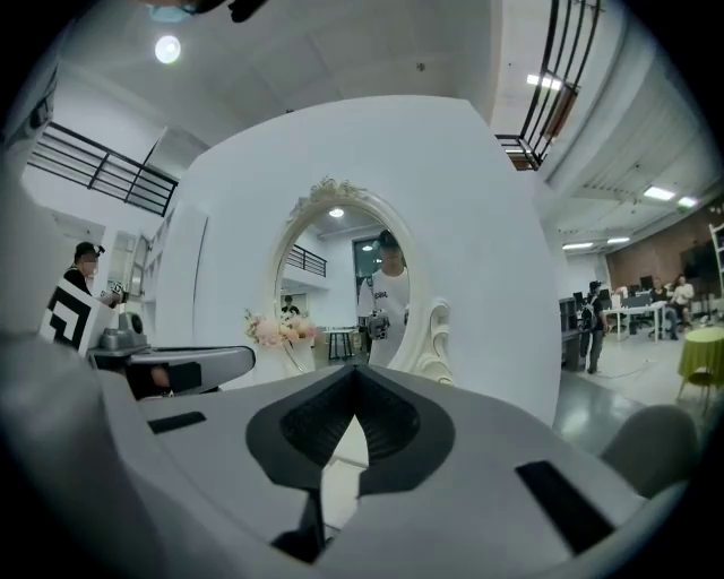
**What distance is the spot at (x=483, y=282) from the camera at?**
36.9 cm

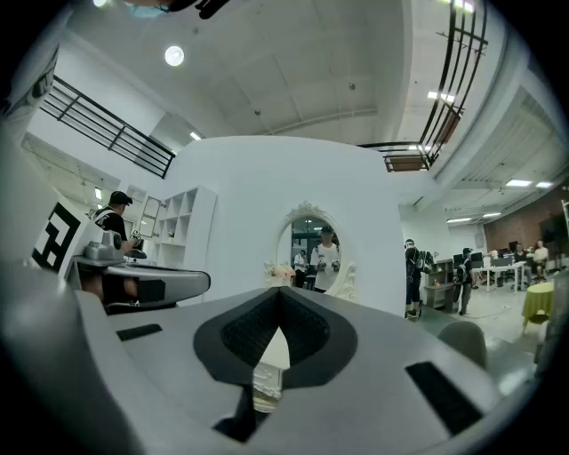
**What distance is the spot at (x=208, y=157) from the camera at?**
186.4 cm

